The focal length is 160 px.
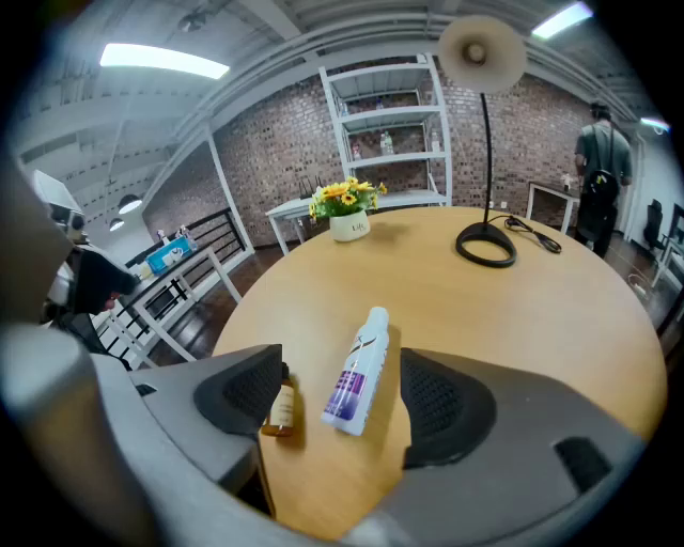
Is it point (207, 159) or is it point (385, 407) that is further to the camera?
point (207, 159)

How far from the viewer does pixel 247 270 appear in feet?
7.769

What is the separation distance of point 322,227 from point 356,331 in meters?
2.401

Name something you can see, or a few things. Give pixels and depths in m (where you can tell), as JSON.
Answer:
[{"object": "amber bottle", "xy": [281, 408], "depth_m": 0.122}, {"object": "white bottle", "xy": [358, 374]}]

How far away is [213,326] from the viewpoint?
1400 mm

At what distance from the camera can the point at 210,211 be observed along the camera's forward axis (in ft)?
8.863

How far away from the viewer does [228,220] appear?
2.586m

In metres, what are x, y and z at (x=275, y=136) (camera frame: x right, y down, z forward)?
(-0.915, -1.884, 1.851)

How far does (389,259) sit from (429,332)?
202 millimetres

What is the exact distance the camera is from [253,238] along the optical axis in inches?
115.63

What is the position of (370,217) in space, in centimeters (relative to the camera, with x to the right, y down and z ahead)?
(13.3, -20.9, 65.6)

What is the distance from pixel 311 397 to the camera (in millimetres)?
151

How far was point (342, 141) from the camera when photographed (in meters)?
1.241

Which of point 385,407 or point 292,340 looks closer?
point 385,407

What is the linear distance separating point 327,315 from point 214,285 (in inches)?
109.37

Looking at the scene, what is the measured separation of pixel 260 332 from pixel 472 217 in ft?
2.346

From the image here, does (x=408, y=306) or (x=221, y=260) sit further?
(x=221, y=260)

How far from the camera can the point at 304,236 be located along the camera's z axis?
8.665 feet
